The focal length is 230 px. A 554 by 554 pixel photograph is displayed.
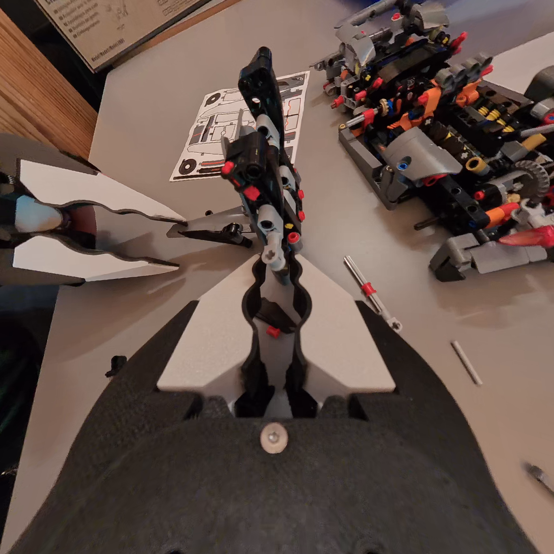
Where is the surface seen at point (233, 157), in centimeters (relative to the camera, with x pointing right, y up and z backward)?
(-1.6, 4.5, -8.8)

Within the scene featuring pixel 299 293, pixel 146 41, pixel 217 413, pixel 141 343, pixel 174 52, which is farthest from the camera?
pixel 146 41

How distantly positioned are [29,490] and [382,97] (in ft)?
1.366

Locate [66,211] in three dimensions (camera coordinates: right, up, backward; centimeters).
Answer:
(-17.4, 5.4, -19.2)

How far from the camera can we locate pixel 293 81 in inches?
11.30

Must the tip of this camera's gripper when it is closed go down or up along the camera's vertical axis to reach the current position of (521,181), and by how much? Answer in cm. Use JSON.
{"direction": "up", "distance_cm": 4.6}

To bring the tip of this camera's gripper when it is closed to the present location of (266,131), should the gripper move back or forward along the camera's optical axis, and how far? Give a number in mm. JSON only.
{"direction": "back", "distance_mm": 42}

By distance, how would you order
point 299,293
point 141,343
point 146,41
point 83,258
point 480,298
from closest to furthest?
1. point 299,293
2. point 480,298
3. point 83,258
4. point 141,343
5. point 146,41

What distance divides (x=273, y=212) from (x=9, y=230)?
0.607 ft

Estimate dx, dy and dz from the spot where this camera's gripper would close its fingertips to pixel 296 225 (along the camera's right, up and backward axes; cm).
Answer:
(1.0, 1.3, 2.8)

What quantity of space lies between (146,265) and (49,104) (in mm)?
570

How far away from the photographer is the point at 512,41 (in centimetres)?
21.8

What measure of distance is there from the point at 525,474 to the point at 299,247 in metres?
0.155

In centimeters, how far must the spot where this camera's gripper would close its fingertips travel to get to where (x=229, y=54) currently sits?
39.5

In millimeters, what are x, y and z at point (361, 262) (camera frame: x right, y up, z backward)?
(64, 11, -175)

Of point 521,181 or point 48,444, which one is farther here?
point 48,444

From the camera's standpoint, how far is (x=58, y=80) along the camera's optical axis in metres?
0.504

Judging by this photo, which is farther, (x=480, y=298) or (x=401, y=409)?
(x=480, y=298)

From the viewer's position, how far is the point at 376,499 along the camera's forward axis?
4.1 cm

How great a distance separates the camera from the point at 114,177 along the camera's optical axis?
1.019 feet

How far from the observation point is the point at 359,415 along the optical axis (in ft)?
0.201

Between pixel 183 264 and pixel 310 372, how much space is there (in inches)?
7.29

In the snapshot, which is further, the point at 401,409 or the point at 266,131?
the point at 266,131

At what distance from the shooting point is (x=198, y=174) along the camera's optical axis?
0.875 feet

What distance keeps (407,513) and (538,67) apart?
0.332 metres

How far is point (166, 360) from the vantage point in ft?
0.229

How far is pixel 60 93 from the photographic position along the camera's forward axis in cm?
49.8
